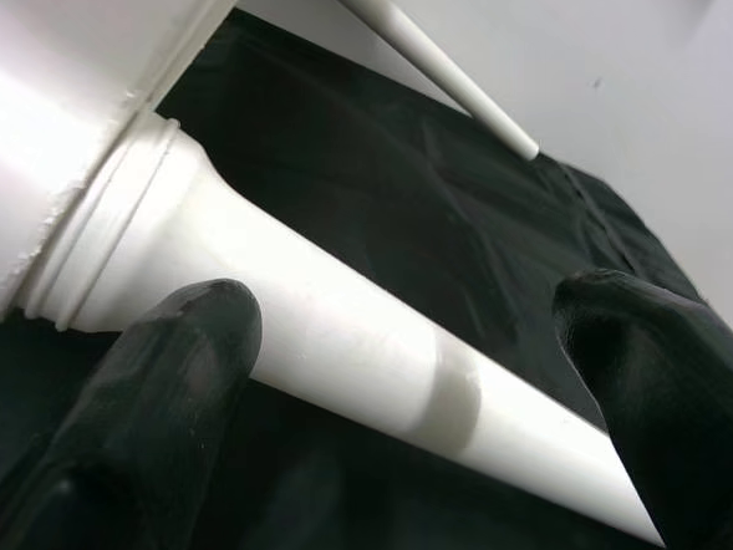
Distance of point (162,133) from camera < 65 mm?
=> Nope
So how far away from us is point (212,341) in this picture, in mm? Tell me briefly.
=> 74 mm, roughly.
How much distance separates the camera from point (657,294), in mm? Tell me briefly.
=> 78 mm.
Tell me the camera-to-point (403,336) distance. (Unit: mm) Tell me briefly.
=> Depth: 129 mm.
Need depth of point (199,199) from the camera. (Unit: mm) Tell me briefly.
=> I'd estimate 93 mm.
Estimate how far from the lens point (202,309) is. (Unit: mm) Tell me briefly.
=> Point (202,309) sits about 77 mm away.
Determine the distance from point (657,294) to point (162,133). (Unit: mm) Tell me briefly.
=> Approximately 86 mm.
